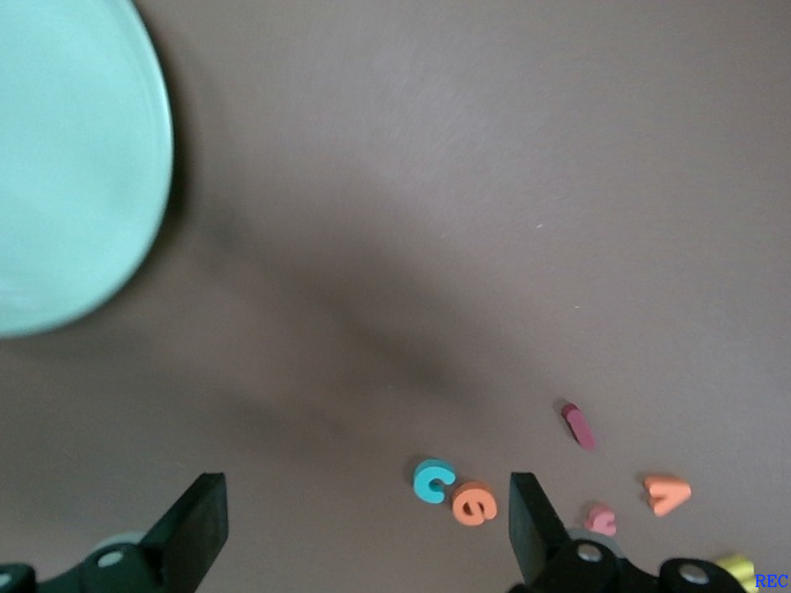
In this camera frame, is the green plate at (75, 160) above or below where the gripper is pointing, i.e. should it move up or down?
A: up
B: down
A
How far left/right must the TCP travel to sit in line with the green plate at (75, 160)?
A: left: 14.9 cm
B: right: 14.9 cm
A
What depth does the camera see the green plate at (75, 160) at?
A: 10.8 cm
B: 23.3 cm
B
